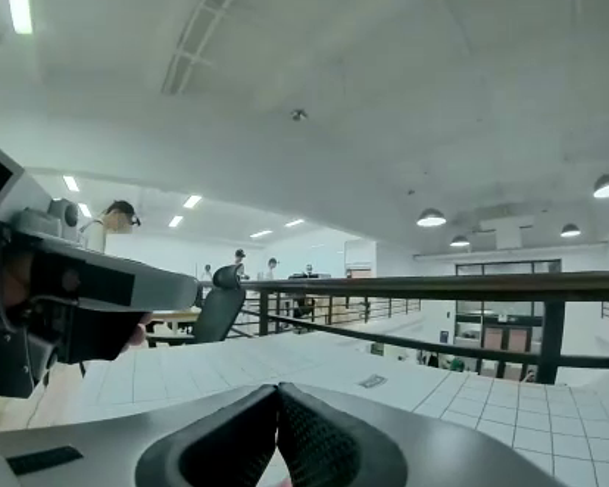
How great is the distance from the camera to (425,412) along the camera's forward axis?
316 mm

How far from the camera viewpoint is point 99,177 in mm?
1907

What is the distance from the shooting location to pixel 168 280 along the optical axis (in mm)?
123

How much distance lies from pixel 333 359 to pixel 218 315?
887 mm

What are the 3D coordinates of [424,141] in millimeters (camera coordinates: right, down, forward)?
(1981, -1699, 3412)

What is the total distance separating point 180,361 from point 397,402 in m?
0.571

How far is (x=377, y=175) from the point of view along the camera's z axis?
4.412 metres

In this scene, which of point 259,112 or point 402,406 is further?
point 259,112

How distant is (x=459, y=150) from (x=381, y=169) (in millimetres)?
1439

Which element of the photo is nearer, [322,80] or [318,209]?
[322,80]

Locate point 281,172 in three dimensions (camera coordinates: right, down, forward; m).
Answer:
(-0.344, -1.113, 3.452)

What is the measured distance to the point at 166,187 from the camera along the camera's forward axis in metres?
2.417

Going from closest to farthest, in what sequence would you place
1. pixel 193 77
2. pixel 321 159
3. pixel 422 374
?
pixel 422 374 < pixel 193 77 < pixel 321 159

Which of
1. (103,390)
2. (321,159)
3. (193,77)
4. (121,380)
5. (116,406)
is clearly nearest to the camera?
(116,406)

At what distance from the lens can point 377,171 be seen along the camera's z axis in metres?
4.302

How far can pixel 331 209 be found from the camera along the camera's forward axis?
411.3 cm

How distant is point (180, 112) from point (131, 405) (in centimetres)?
326.2

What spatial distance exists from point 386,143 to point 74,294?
13.730ft

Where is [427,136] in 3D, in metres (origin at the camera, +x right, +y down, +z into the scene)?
(1.969, -1.743, 3.280)

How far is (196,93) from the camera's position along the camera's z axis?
260.2cm

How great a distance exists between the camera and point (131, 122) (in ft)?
6.891

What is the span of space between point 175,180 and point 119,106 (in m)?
1.196

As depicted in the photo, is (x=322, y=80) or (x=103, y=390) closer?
(x=103, y=390)
